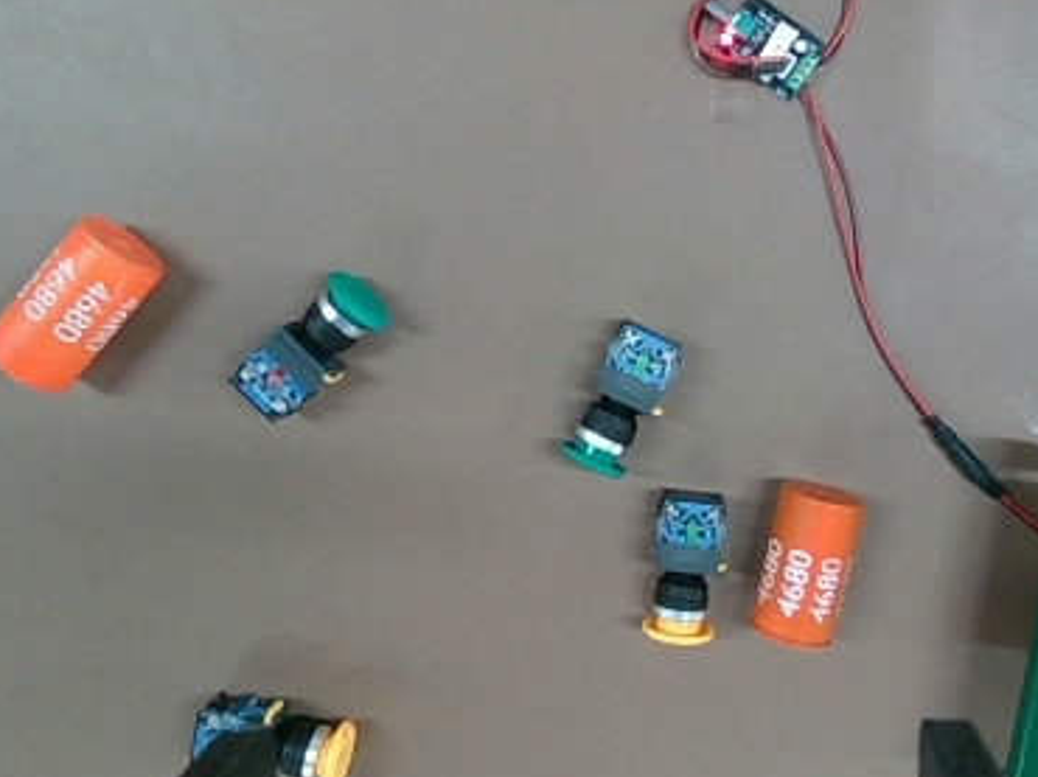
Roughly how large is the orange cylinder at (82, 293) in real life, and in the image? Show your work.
Real size ≈ 9.0 cm
Edges: (13, 377), (133, 232)
Size in the image = √((133 - 13)² + (377 - 232)²) = 188 px
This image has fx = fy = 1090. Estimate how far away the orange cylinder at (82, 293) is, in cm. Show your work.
Distance = focal length · real size / size in the image = 1090 · 9.0 / 188 = 52.2 cm
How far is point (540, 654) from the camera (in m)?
0.603
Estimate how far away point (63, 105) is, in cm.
55.6
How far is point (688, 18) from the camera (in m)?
0.563
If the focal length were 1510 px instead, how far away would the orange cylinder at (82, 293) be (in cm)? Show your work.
Distance = focal length · real size / size in the image = 1510 · 9.0 / 188 = 72.3 cm
